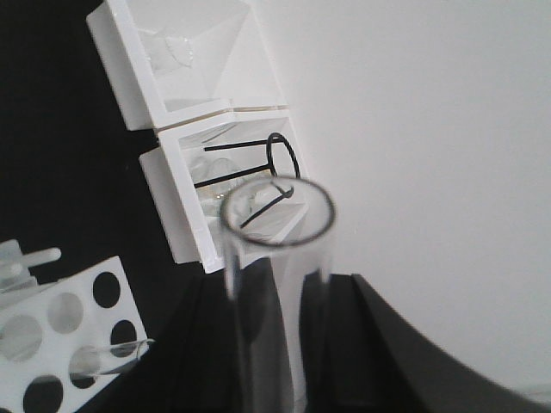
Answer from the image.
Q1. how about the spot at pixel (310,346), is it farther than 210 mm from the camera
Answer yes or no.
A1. no

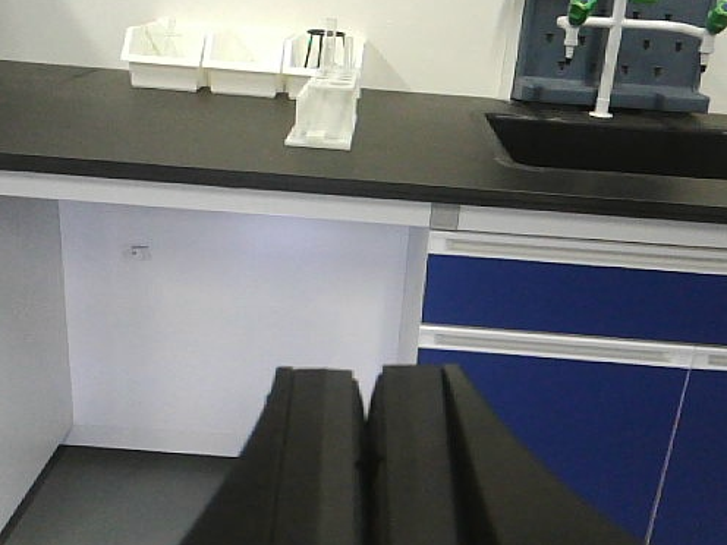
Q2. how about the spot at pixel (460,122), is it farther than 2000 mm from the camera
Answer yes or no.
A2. no

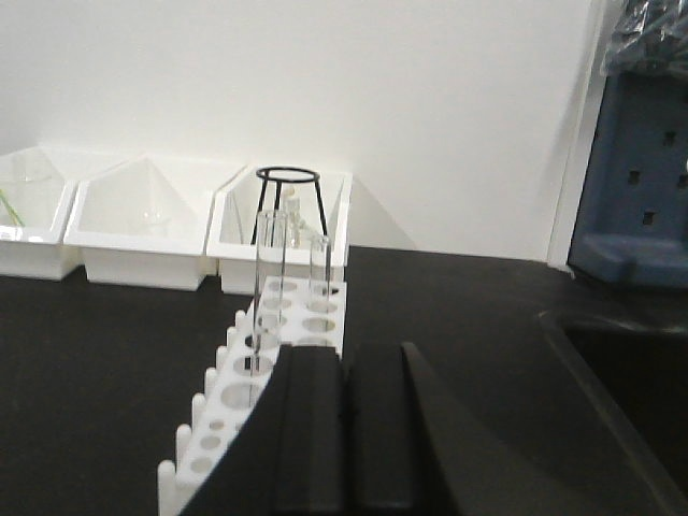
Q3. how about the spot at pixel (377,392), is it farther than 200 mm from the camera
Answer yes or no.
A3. no

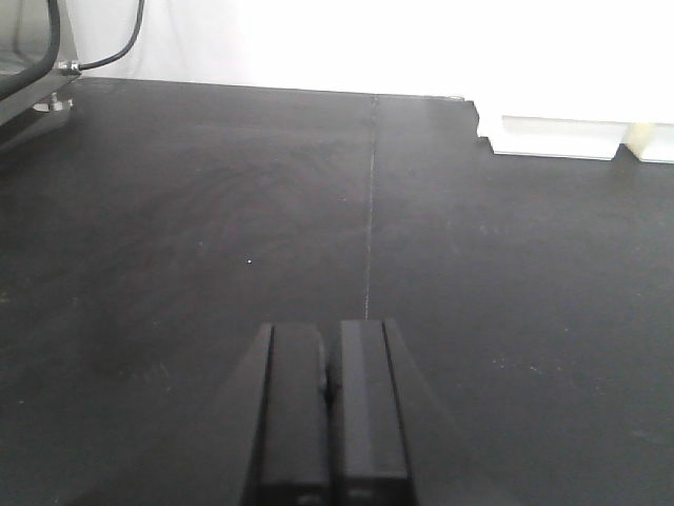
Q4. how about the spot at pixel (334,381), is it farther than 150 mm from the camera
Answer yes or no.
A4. no

